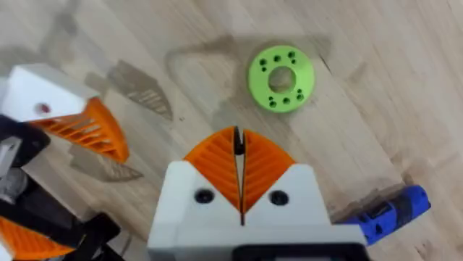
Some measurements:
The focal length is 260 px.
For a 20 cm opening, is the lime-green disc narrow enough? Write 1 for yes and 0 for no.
1
